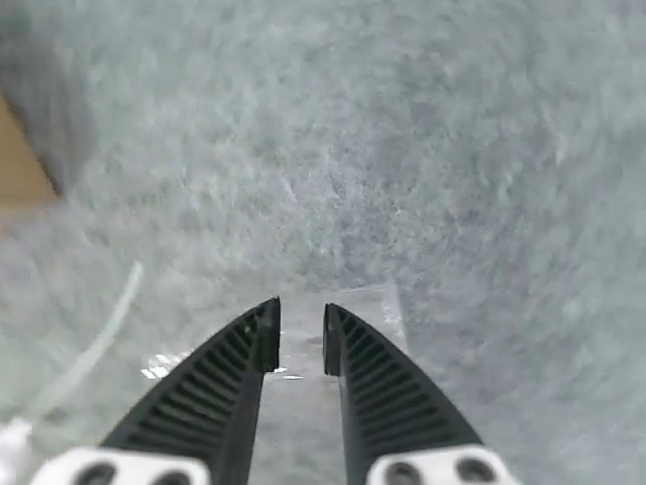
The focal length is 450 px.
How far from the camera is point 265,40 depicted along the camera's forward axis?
22.6cm

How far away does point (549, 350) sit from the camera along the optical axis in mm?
233

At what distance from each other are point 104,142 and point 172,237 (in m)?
0.057

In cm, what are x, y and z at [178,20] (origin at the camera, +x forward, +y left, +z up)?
(22.5, 7.6, 11.0)

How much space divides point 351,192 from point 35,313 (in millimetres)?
165

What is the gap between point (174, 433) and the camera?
84 mm

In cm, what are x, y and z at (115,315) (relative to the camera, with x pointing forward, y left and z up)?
(22.3, 10.6, -3.5)

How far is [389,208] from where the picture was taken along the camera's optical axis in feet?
0.751

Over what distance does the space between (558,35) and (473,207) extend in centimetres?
9.6

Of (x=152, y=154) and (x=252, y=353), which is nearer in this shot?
(x=252, y=353)

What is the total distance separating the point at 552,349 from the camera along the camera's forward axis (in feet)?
0.764

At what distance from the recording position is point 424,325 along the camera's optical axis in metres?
0.230

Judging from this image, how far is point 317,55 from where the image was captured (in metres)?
0.227

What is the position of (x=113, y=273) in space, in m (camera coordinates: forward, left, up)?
(0.224, 0.107, -0.015)

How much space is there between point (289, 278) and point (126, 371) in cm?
9.1

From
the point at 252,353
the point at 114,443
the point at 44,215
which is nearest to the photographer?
the point at 114,443

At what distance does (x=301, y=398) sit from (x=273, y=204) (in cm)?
9.8

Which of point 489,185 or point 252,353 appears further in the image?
point 489,185

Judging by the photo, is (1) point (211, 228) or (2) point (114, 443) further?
(1) point (211, 228)

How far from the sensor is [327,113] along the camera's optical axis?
0.747 ft

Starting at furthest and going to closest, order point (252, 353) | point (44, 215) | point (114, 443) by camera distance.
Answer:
1. point (44, 215)
2. point (252, 353)
3. point (114, 443)

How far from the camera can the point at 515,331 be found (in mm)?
232

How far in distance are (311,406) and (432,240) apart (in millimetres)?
103
